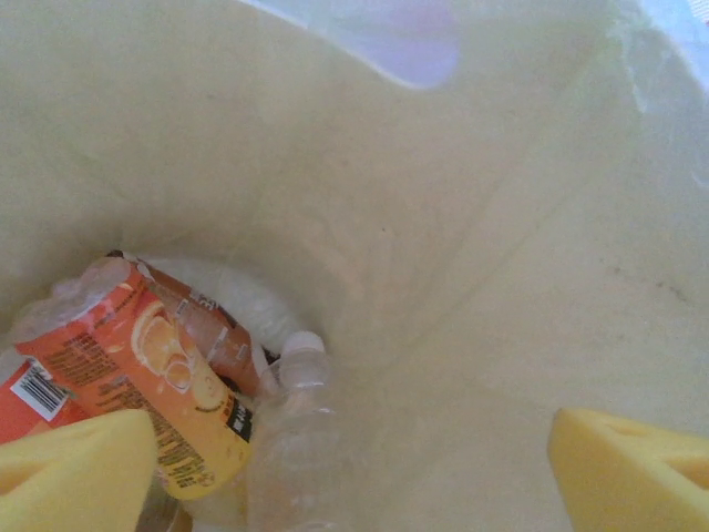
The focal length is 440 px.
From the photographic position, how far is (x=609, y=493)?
73 mm

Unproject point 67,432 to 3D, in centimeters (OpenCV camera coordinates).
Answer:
(-5.1, 3.0, 7.8)

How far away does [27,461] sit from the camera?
0.069m

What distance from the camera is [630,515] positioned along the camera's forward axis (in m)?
0.068

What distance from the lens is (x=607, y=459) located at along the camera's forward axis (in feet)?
0.241

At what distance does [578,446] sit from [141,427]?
0.086 meters

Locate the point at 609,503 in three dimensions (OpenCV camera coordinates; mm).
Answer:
(45, 40, 73)

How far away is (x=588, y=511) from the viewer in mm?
80

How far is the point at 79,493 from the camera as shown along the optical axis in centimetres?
6.9

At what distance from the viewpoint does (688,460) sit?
2.72 inches

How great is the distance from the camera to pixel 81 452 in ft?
0.231

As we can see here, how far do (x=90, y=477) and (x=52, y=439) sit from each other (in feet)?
0.036

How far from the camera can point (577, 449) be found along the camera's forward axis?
0.082m

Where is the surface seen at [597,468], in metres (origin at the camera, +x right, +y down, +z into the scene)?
(0.044, 0.036, 0.077)
